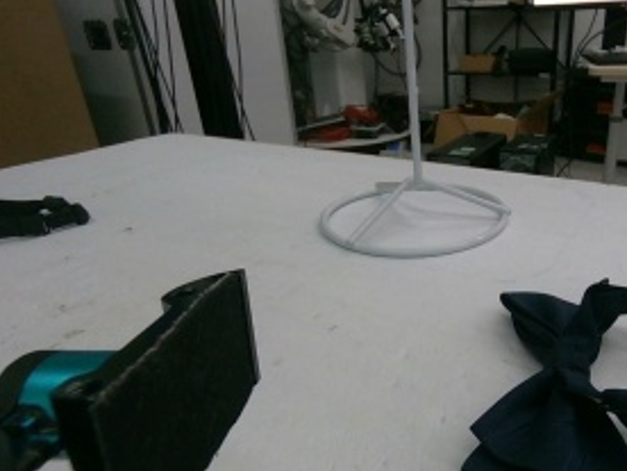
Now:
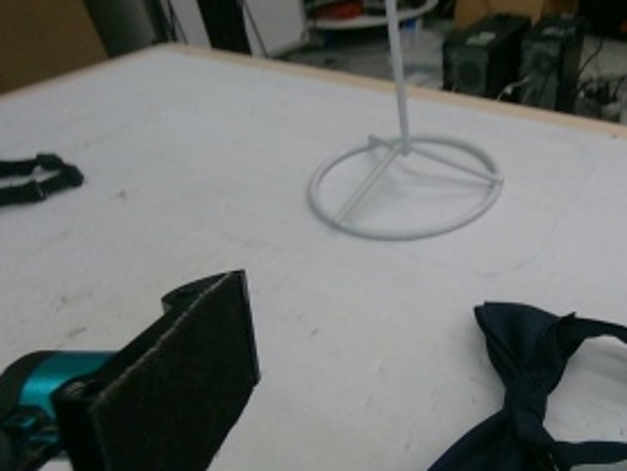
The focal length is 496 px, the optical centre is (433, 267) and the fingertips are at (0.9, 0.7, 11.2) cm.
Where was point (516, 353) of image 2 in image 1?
[552, 322]
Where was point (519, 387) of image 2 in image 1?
[559, 352]
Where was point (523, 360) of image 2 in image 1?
[560, 327]
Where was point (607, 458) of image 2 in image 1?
out of view
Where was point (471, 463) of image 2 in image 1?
[519, 421]
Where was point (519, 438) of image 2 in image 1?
[568, 389]
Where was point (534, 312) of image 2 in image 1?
[561, 301]
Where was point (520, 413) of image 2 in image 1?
[565, 370]
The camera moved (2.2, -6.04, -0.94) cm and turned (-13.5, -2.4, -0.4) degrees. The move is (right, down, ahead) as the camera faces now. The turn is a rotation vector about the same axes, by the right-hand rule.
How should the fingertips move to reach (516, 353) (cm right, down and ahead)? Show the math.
Same point in image 1: (552, 322)
Lens distortion: small
With the camera's turn undone = (552, 322) rotated by (13.5, 2.4, 0.4) degrees = (575, 205)
Parallax in y = 205 - 353 = -148 px
Pixels from centre = 205 - 267 = -62 px
Depth = (focal length × move down - pixels from centre × move ahead) / parallax = (496 × (-6.04) - (-62) × (-0.94)) / (-148) = (-2995.84 - 58.28) / (-148) = -3054.12 / (-148) = 20.6 cm
Right of the camera = (x - centre x) × depth / focal length = (516 - 433) × 20.6 / 496 = 3.4 cm
Down from the camera = (y - centre y) × depth / focal length = (353 - 267) × 20.6 / 496 = 3.6 cm
Offset = (right, down, depth) - fingertips = (3.4, 3.6, 20.6) - (0.9, 0.7, 11.2) = (2.5, 2.9, 9.4) cm
Between the fingers? no
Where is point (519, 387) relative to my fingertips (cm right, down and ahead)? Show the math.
Same point in image 1: (559, 352)
Lens distortion: small
With the camera's turn undone = (559, 352) rotated by (13.5, 2.4, 0.4) degrees = (580, 235)
Parallax in y = 235 - 387 = -152 px
Pixels from centre = 235 - 267 = -32 px
Depth = (focal length × move down - pixels from centre × move ahead) / parallax = (496 × (-6.04) - (-32) × (-0.94)) / (-152) = (-2995.84 - 30.08) / (-152) = -3025.92 / (-152) = 19.9 cm
Right of the camera = (x - centre x) × depth / focal length = (519 - 433) × 19.9 / 496 = 3.5 cm
Down from the camera = (y - centre y) × depth / focal length = (387 - 267) × 19.9 / 496 = 4.8 cm
Offset = (right, down, depth) - fingertips = (3.5, 4.8, 19.9) - (0.9, 0.7, 11.2) = (2.6, 4.1, 8.7) cm
Between the fingers? no
